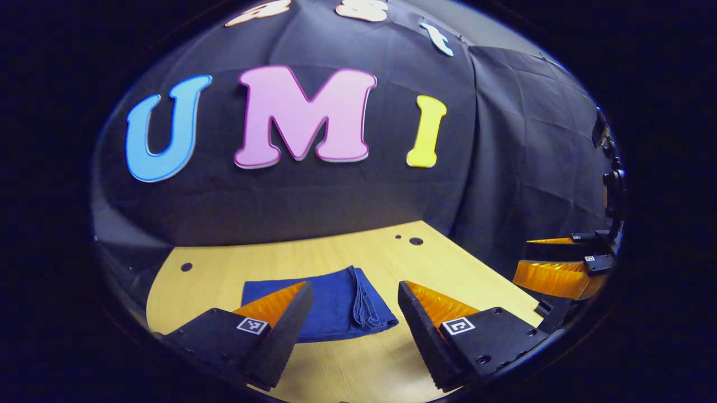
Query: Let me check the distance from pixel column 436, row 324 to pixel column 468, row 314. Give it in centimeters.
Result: The Euclidean distance from pixel column 436, row 324 to pixel column 468, row 314 measures 2.3 centimeters.
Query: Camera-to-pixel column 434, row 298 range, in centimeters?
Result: The distance from the camera to pixel column 434, row 298 is 10.6 centimeters.
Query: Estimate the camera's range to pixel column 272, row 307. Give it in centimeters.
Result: Relative to the camera, pixel column 272, row 307 sits at a depth of 8.8 centimeters.
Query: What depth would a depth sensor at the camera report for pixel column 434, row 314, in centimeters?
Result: The depth at pixel column 434, row 314 is 8.4 centimeters.
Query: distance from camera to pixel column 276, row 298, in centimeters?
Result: The z-distance from the camera to pixel column 276, row 298 is 10.3 centimeters.
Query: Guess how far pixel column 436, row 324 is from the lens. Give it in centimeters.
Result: Measured from the camera, pixel column 436, row 324 is 7.2 centimeters away.
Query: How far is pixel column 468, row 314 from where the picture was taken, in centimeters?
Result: The depth at pixel column 468, row 314 is 7.4 centimeters.
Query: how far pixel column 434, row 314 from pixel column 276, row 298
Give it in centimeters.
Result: Measured point to point, pixel column 434, row 314 and pixel column 276, row 298 are 10.8 centimeters apart.
